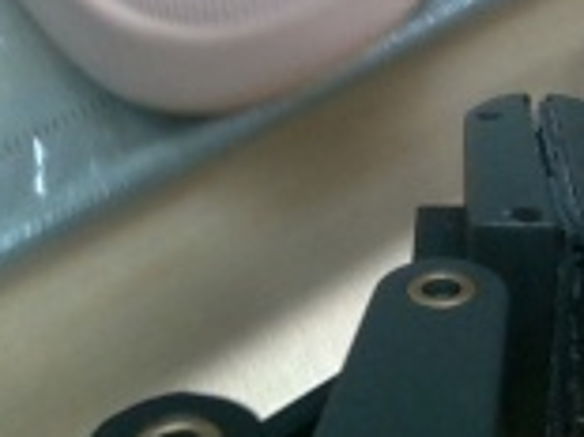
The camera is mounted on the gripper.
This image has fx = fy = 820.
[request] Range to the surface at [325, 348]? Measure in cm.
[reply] 17.2 cm.
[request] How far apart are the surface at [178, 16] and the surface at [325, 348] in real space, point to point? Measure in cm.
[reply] Close to 7.4 cm.
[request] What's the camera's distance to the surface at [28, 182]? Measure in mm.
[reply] Looks like 198 mm.
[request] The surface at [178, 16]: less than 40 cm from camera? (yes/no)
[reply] Yes.
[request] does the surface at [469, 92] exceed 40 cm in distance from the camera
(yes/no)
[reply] No.
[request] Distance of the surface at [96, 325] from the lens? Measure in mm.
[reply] Roughly 183 mm.
